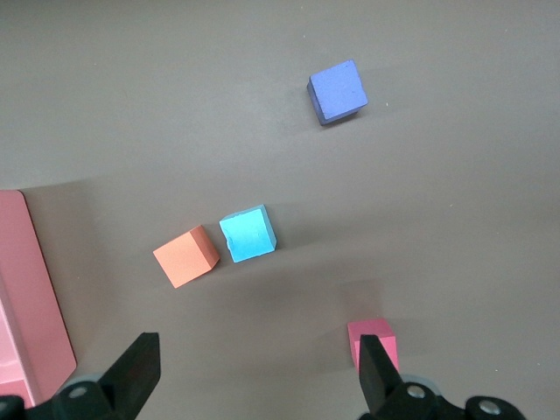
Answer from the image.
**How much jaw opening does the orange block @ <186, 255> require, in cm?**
Something like 8.0cm.

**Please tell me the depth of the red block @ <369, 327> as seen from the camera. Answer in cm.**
I'd say 50.8cm.

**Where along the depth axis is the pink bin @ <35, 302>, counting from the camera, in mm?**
I'd say 482mm.

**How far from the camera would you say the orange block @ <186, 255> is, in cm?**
That's 45.8cm.

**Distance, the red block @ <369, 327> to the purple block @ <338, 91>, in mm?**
Somewhere around 341mm.

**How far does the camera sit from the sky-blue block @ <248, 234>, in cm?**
It's roughly 45.1cm from the lens.

